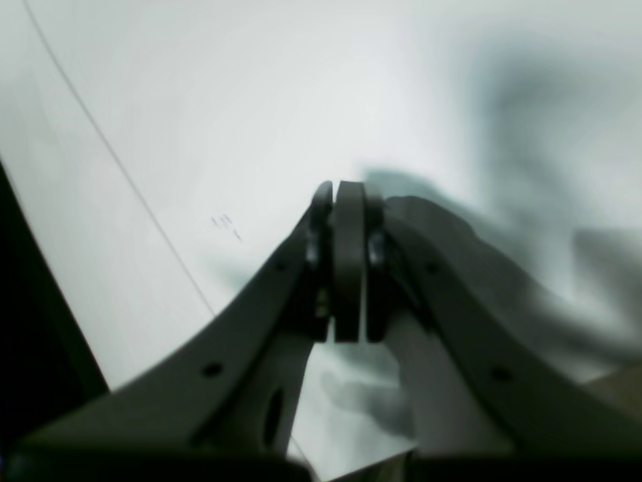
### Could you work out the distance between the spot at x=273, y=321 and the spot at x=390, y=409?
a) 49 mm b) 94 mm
b) 94 mm

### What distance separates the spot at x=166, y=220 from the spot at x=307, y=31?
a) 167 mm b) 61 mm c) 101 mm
c) 101 mm

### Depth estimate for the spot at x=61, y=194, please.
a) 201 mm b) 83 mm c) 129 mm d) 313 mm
a) 201 mm

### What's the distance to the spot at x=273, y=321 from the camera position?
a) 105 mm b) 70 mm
b) 70 mm

